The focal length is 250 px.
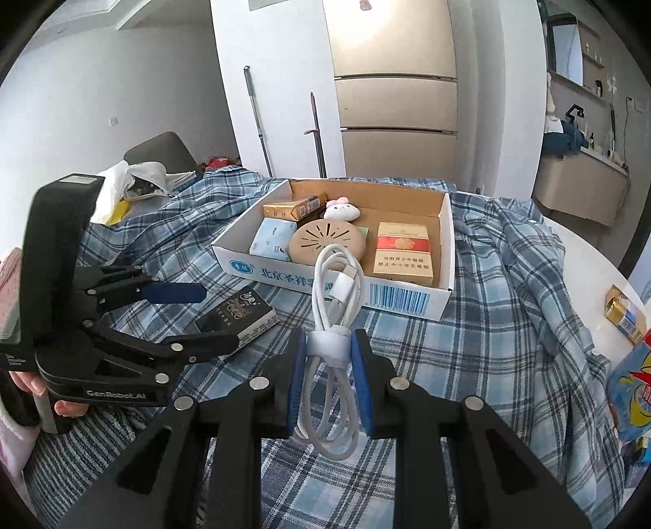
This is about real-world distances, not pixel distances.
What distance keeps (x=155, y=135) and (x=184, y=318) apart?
2989mm

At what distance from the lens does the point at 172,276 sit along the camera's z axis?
28.3cm

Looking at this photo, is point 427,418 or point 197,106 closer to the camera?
point 427,418

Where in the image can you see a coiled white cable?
[337,280]

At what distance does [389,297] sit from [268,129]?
1742 mm

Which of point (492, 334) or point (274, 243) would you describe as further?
point (274, 243)

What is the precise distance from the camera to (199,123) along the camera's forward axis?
8.231 ft

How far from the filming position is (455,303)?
0.21 m

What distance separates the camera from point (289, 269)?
0.22 meters

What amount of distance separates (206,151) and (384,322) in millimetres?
3475

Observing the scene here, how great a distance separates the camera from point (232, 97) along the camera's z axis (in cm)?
139.4

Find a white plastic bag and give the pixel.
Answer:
(134, 179)

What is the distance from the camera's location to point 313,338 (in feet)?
0.38

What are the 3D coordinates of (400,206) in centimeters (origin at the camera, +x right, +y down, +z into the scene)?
(10.4, -9.0, 32.8)

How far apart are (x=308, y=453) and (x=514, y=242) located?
0.27 metres

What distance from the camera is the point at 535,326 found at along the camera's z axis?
0.519ft

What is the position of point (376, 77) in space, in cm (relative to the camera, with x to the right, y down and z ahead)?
(21.0, -79.4, 78.2)

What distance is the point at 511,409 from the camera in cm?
12.5

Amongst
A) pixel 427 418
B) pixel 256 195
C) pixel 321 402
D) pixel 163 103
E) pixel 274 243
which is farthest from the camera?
pixel 163 103
